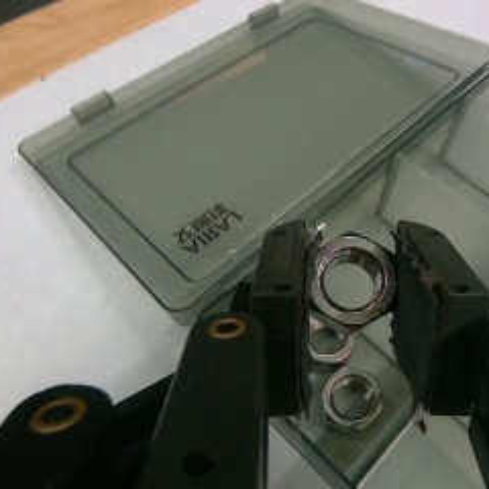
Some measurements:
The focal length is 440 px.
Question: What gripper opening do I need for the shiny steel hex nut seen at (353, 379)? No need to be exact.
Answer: 2 centimeters

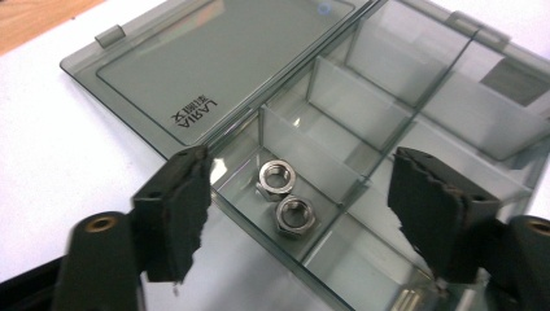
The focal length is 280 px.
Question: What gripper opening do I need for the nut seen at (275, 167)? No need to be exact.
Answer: 2 centimeters

